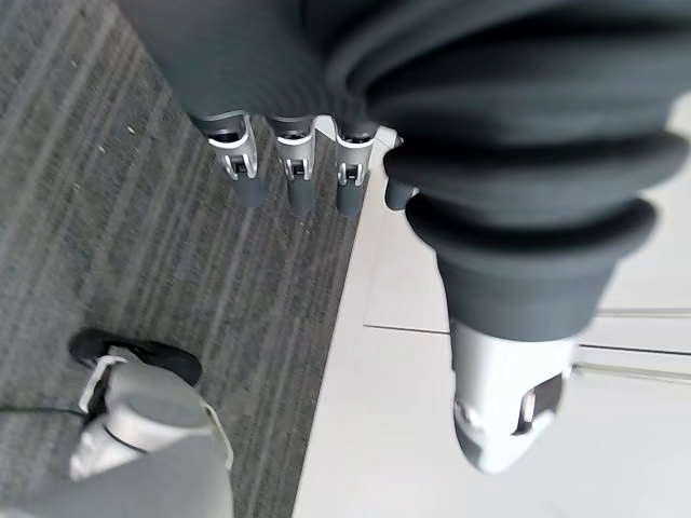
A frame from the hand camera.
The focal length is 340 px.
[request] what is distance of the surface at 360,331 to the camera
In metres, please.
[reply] Around 0.712 metres
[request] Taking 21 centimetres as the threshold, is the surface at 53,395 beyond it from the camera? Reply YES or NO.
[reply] YES
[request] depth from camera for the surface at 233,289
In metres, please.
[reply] Around 0.647 metres
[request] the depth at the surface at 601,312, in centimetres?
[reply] Around 36.9 centimetres
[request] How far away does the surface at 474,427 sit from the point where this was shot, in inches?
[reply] Around 2.7 inches
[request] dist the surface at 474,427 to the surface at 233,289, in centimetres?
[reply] Around 63.1 centimetres
